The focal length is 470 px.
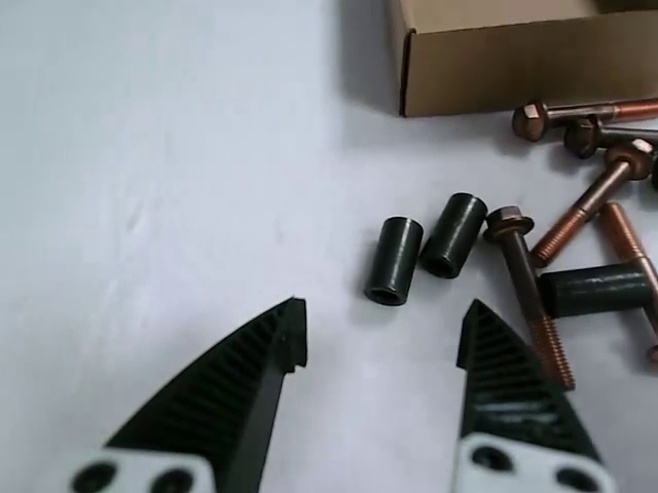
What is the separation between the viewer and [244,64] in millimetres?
263

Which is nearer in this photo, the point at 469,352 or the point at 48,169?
the point at 469,352

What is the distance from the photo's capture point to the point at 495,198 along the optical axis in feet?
0.68

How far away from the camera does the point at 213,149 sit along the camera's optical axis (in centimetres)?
23.4

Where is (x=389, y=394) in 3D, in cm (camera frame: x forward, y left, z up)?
(17.1, -2.5, -5.6)

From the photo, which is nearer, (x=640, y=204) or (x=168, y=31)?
(x=640, y=204)

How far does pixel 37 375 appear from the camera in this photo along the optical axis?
7.20 inches

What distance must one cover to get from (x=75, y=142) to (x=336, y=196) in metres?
0.14

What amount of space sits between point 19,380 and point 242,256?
9.8cm

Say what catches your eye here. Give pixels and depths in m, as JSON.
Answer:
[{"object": "bolt", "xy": [527, 287], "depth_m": 0.174}]

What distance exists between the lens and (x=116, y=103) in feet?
0.83

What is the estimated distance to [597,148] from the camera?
0.21 meters

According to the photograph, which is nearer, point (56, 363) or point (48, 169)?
point (56, 363)

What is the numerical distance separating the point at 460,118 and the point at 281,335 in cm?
16.5

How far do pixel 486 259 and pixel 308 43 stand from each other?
0.16 m

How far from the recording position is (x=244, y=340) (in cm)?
11.1

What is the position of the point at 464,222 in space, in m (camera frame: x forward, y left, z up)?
(0.184, -0.057, 0.008)

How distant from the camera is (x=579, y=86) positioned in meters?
0.22
